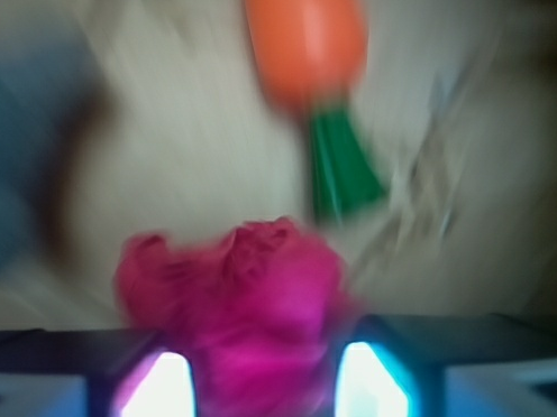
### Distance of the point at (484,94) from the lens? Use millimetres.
118 mm

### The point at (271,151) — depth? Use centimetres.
11.3 cm

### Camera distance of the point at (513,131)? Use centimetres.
12.0 cm

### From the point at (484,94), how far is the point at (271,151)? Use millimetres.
69 mm

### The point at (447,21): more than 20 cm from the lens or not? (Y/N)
N

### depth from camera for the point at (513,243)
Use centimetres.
12.2 cm

